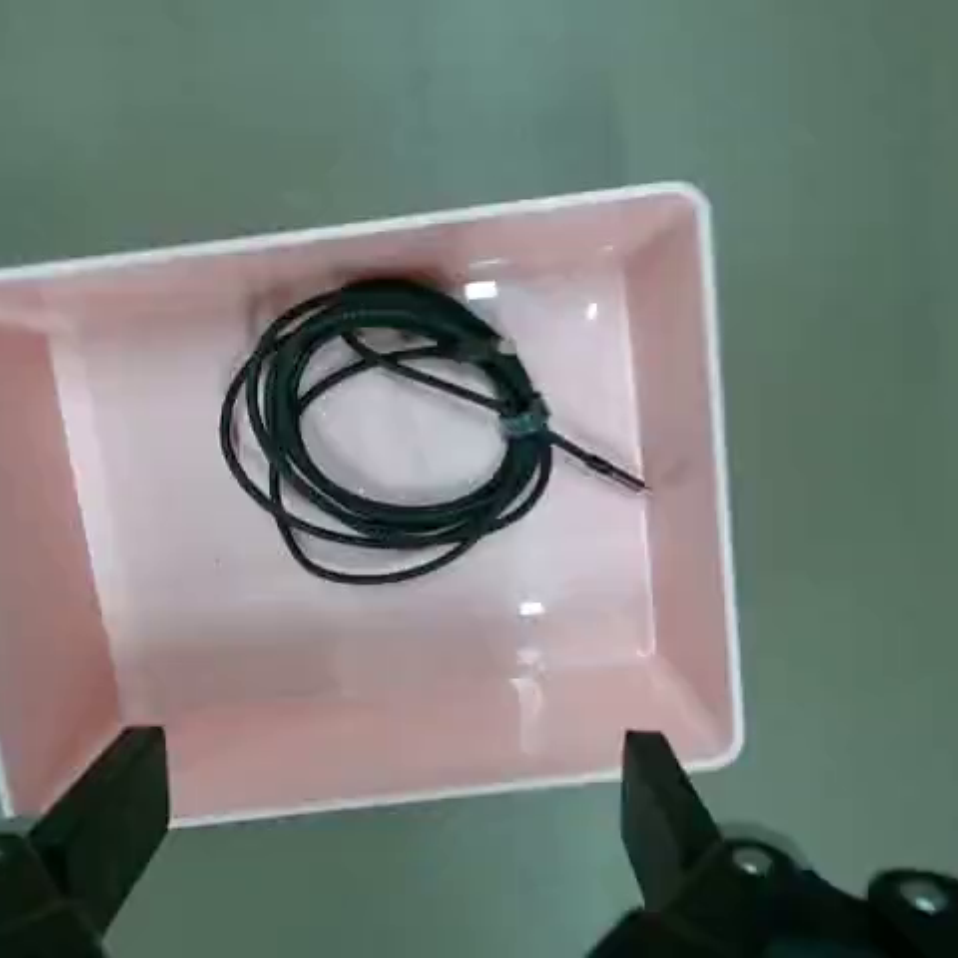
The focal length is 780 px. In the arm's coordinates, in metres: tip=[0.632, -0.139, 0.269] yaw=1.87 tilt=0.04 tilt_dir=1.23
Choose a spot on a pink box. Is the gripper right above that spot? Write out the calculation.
Pink box: pixel (128, 589)
Where the gripper would land: (416, 516)
Error right in the image ≈ -0.158 m
Error up in the image ≈ -0.042 m
Image right, in the arm's axes = (cos(yaw), sin(yaw)) = (cos(1.87), sin(1.87)) = (-0.295, 0.956)
Image up, in the arm's axes = (-sin(yaw), cos(yaw)) = (-0.956, -0.295)
Move = error right × image right + error up × image up = -0.158 × (-0.295, 0.956) + (-0.042) × (-0.956, -0.295) = (0.087, -0.139) m
Goal = tip + move = (0.632, -0.139) + (0.087, -0.139) = (0.719, -0.278) m
Length of the move = √(0.087² + (-0.139)²) = 0.164 m
Lined up (within 0.02 m)? 0.164 ≥ 0.02, so no
